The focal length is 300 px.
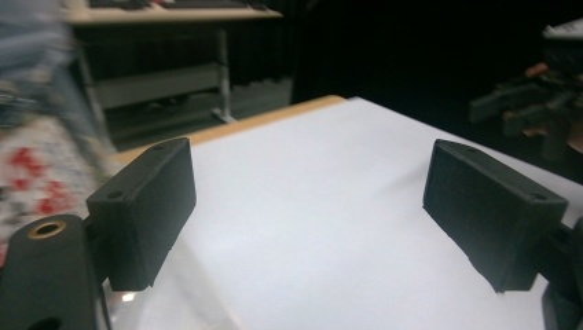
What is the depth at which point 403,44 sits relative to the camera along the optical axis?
1.26 meters

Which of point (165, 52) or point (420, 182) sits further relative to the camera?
point (165, 52)

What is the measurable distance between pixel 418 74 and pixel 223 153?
1014mm

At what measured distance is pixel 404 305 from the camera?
0.958 ft

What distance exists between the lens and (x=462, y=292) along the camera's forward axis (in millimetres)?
310

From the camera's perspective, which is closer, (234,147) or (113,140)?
(234,147)

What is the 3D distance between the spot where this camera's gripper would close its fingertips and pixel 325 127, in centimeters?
52.6

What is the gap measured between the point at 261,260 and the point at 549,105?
0.36 m

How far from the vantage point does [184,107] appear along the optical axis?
2256 mm

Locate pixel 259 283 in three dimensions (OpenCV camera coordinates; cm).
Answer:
(-3.3, 12.0, 30.1)

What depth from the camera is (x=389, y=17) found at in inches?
51.08

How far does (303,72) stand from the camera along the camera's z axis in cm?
163.5

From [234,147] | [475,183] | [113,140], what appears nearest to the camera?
[475,183]

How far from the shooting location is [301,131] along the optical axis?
1.963 feet

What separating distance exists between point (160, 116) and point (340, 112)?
1783 millimetres

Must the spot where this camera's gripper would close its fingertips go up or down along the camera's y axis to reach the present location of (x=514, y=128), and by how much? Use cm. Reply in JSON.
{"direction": "up", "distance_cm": 3.6}

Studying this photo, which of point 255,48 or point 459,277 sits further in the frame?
point 255,48

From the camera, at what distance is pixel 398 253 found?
13.71 inches

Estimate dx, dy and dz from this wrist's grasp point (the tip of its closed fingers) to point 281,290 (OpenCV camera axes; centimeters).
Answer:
(-1.5, 12.9, 18.8)

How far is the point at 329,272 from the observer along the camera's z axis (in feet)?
1.04

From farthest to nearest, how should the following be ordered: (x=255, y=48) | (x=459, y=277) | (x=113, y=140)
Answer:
1. (x=255, y=48)
2. (x=113, y=140)
3. (x=459, y=277)

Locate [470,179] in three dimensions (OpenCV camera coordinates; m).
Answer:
(0.050, 0.004, 0.083)

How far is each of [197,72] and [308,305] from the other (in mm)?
1831

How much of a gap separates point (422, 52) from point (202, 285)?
1211mm

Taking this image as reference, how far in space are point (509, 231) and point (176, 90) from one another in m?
1.98

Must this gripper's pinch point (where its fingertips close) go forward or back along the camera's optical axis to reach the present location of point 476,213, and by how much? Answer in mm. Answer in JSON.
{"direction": "back", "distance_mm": 27}

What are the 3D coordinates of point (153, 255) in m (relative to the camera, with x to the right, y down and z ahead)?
(-0.035, 0.023, 0.075)
